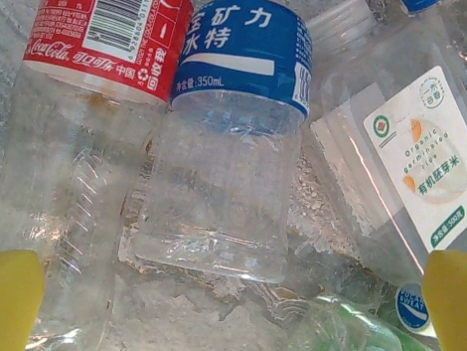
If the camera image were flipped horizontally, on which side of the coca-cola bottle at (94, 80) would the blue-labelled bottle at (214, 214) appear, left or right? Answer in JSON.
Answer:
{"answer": "left"}
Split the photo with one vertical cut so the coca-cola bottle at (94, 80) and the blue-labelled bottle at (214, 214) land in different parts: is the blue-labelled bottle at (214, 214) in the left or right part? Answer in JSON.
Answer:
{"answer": "right"}
